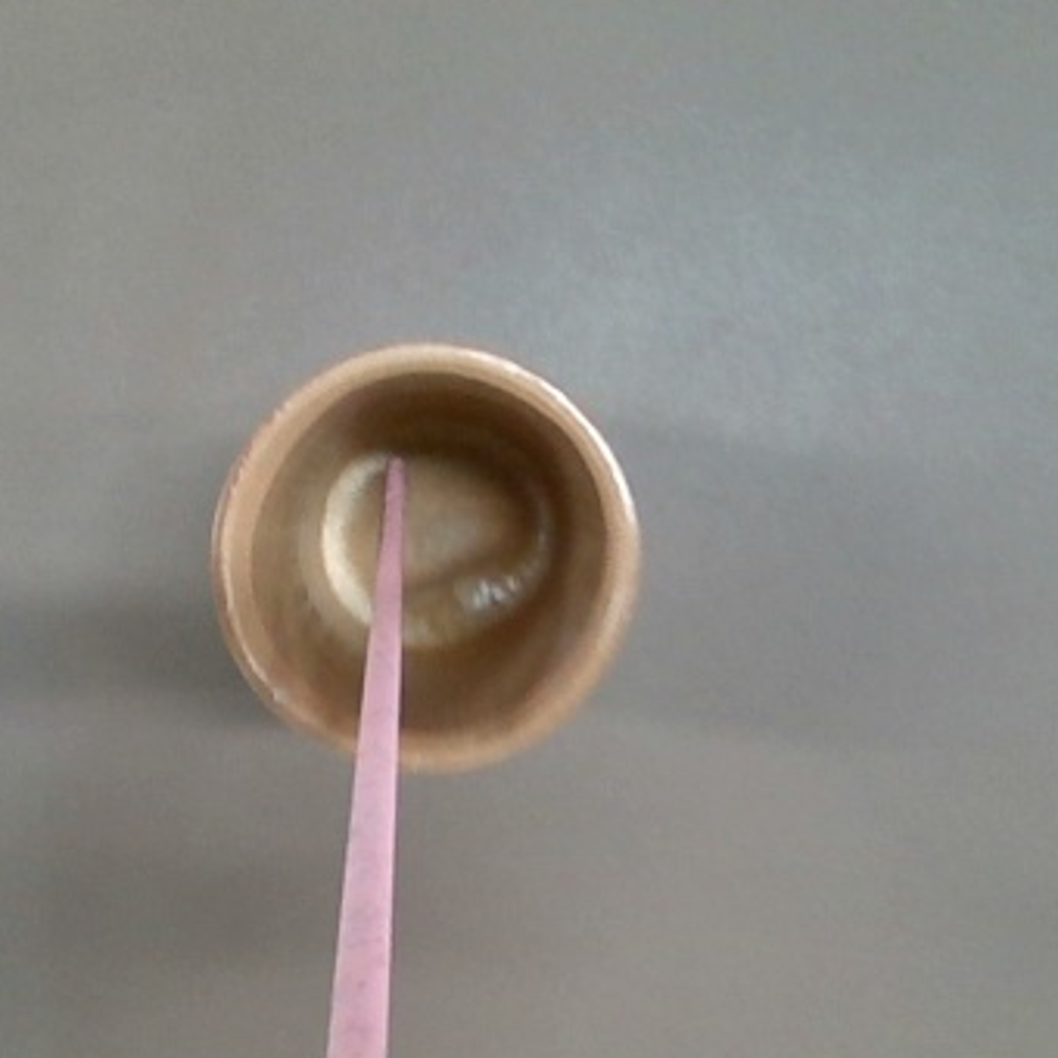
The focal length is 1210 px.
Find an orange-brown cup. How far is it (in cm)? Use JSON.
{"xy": [521, 511], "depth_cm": 31.8}
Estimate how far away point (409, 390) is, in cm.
25.6
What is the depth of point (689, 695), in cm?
35.5
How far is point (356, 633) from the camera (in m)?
0.31
